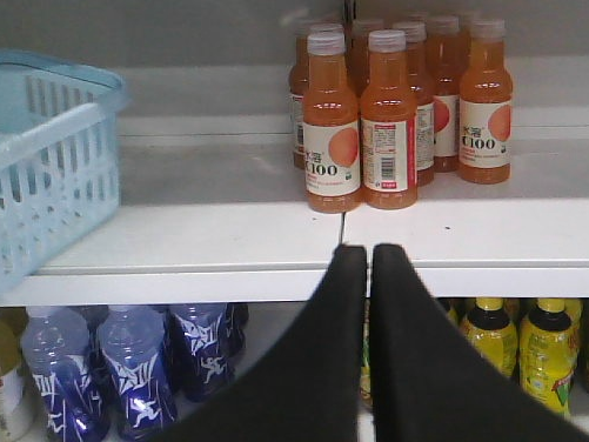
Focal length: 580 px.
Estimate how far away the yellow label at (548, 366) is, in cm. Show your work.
Physical size ≈ 5.9 cm
Edge pixels: (520, 366), (574, 366)
Apparent size = 574 - 520 = 54 px
Distance from the camera = focal length · physical size / apparent size = 580 · 5.9 / 54 = 63.4 cm
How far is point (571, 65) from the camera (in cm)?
83.2
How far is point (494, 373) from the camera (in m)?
0.074
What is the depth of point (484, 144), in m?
0.703
